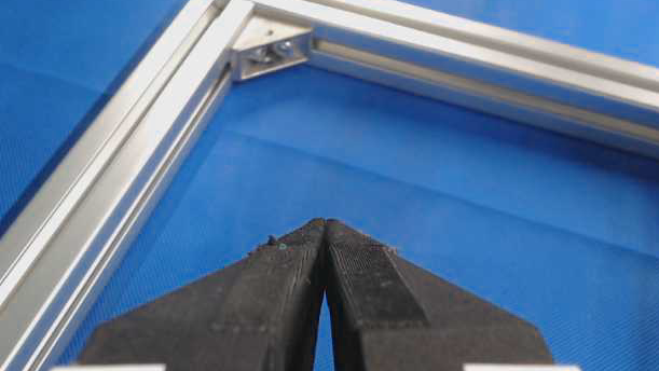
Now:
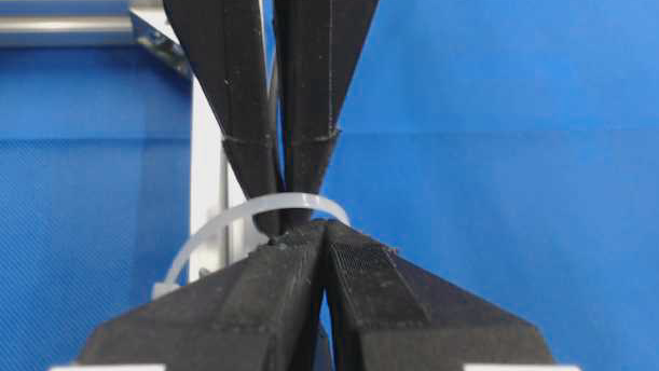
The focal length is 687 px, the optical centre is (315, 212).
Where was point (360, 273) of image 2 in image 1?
on the gripper
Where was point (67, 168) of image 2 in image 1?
[605, 275]
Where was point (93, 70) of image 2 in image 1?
[622, 175]
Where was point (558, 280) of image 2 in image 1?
out of view
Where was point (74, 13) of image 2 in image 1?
[619, 115]
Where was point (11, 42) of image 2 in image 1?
[544, 124]
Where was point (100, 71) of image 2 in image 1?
[630, 179]
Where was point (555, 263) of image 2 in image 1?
out of view
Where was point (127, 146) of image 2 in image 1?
out of view
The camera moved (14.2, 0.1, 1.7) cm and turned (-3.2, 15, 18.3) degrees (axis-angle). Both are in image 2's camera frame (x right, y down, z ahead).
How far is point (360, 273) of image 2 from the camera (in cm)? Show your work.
In image 1: it moves with the camera, so can't triangulate
Depth by eye ≈ 10.7 cm
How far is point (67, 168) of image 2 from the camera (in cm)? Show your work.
In image 1: (605, 275)
Lens distortion: small
Corrected for the turn = (605, 275) rotated by (3.2, -15, -18.3) degrees = (412, 174)
Shift in x = 412 - 67 = 345 px
Pixels from centre = 412 - 315 = 97 px
Depth = (focal length × move right - pixels from centre × move ahead) / shift = (687 × 14.2 - 97 × 1.7) / 345 = (9755.4 - 164.9) / 345 = 9590.5 / 345 = 27.8 cm
